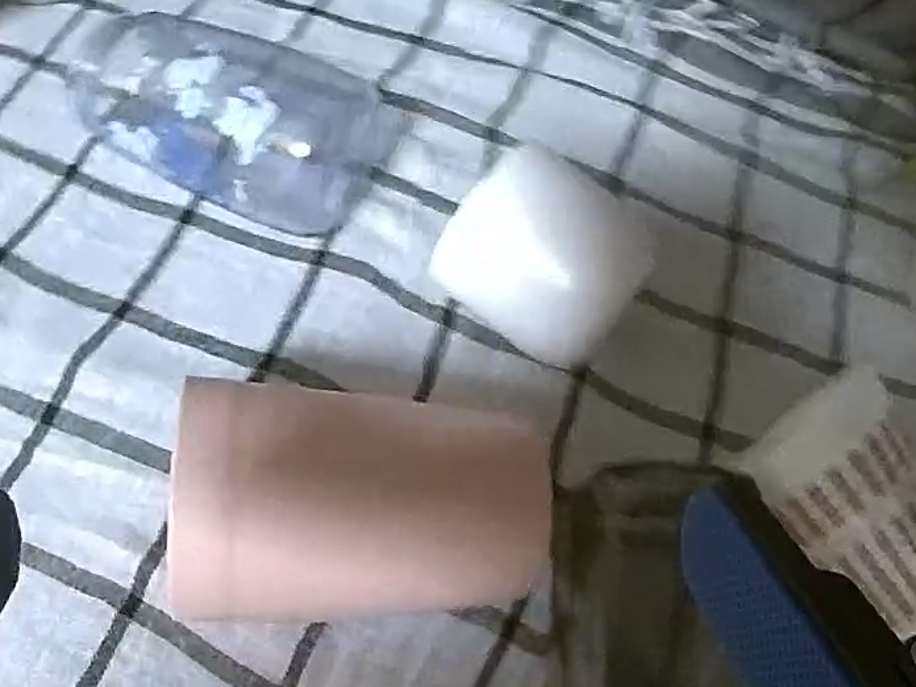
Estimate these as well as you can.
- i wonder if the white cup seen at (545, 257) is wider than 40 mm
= Yes
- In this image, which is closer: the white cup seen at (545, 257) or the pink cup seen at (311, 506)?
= pink cup
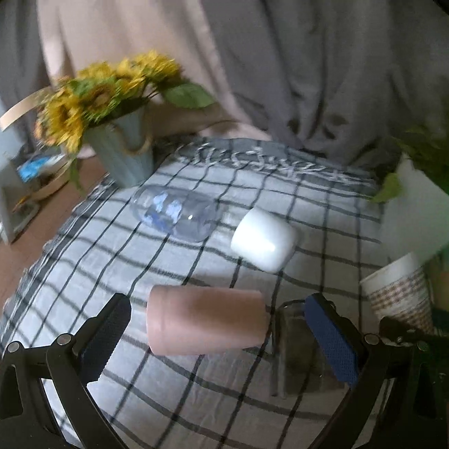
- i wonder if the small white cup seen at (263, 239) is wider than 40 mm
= Yes
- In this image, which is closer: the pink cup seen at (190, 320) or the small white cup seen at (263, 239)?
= pink cup
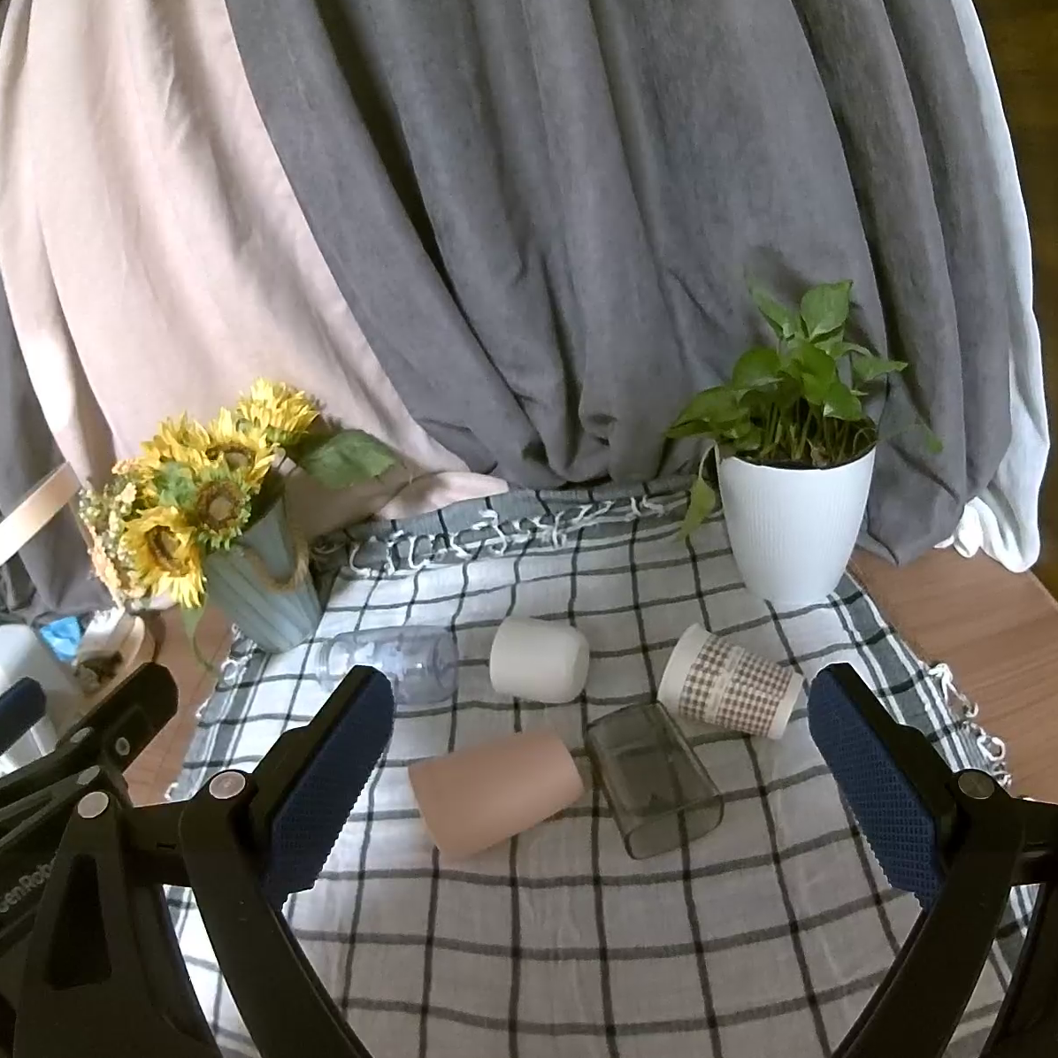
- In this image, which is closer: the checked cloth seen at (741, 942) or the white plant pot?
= checked cloth
